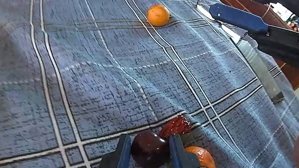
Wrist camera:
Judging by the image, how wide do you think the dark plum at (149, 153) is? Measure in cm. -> roughly 2.9 cm
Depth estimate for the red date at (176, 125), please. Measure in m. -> roughly 0.143 m
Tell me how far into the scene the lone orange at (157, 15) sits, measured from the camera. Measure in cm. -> roughly 23.1 cm
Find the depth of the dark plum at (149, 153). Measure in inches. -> roughly 4.4 in
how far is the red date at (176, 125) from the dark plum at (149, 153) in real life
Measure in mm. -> roughly 40 mm
